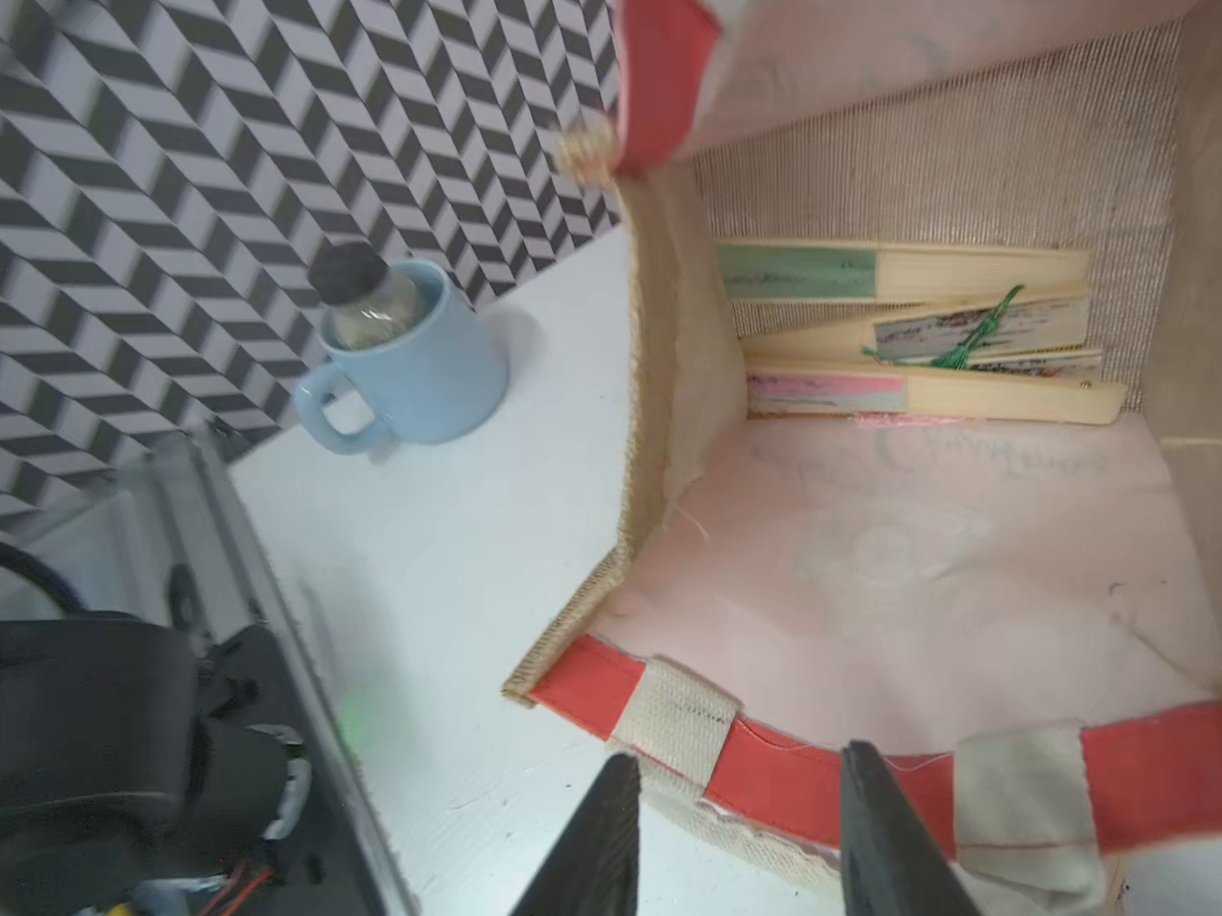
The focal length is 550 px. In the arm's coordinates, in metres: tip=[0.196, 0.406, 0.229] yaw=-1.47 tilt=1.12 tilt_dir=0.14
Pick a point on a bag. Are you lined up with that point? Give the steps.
Bag: at (1124, 135)
Going straight down, the gripper lands at: (710, 857)
Gap right in the picture ≈ 0.178 m
Gap up in the picture ≈ 0.215 m
Picture right, in the arm's axes = (cos(yaw), sin(yaw)) = (cos(-1.47), sin(-1.47)) = (0.101, -0.995)
Picture up, in the arm's axes = (-sin(yaw), cos(yaw)) = (0.995, 0.101)
Move = gap right × picture right + gap up × picture up = 0.178 × (0.101, -0.995) + 0.215 × (0.995, 0.101) = (0.232, -0.155) m
Goal = tip + move = (0.196, 0.406) + (0.232, -0.155) = (0.428, 0.251) m
Length of the move = √(0.232² + (-0.155)²) = 0.279 m
Lined up (within 0.02 m)? 0.279 ≥ 0.02, so no
